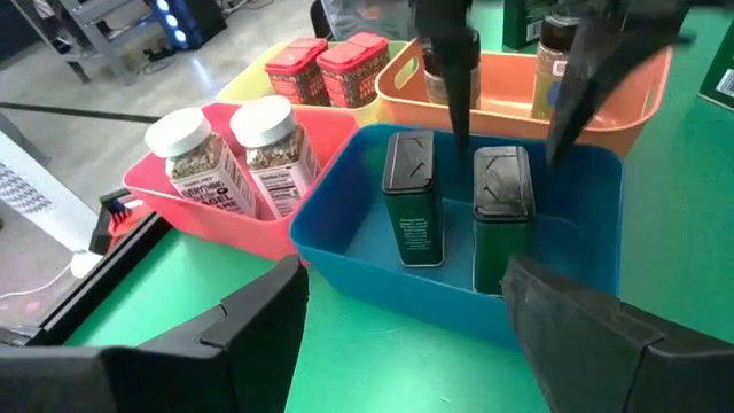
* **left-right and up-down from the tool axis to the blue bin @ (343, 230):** 3 centimeters to the left and 6 centimeters down.
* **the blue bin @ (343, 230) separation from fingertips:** 20 centimeters.
